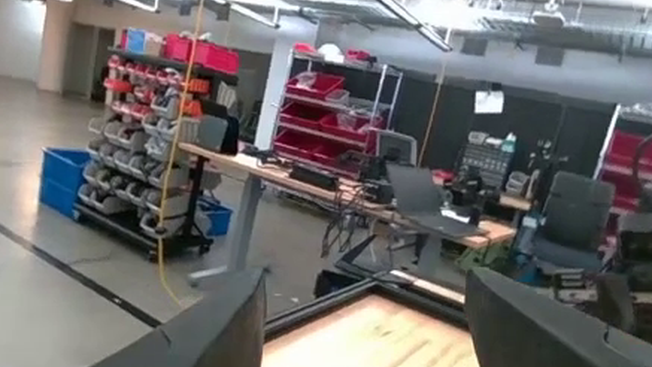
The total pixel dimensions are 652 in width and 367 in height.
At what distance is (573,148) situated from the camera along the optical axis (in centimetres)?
525.0

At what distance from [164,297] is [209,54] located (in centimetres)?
158.5

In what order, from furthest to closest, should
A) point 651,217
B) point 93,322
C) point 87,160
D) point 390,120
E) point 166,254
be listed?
point 390,120, point 87,160, point 166,254, point 93,322, point 651,217

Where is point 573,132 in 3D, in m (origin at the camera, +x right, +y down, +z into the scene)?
(2.697, -0.558, 5.268)

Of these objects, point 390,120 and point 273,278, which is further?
point 390,120

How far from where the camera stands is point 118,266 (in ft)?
9.906

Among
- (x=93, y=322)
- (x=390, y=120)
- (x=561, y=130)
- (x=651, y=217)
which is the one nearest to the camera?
(x=651, y=217)

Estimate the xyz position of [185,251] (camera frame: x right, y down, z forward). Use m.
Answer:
(-1.045, 0.507, 3.579)

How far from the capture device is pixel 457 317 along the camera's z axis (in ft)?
2.515

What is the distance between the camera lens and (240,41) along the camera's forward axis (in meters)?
6.313

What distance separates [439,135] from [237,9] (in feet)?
9.860

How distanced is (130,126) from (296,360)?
10.930 ft

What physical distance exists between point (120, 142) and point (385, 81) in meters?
3.573

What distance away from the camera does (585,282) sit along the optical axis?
549 mm

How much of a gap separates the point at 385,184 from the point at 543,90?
12.669 feet

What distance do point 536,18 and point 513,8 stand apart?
30.9 cm

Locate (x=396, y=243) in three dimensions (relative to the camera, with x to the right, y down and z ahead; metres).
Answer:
(0.582, 0.504, 3.999)

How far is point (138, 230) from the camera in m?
3.382

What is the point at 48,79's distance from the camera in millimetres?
5937

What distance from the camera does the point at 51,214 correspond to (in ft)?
12.080

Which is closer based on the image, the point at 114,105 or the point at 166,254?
the point at 166,254

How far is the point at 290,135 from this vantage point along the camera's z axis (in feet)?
20.282

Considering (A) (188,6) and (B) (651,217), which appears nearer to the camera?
(B) (651,217)
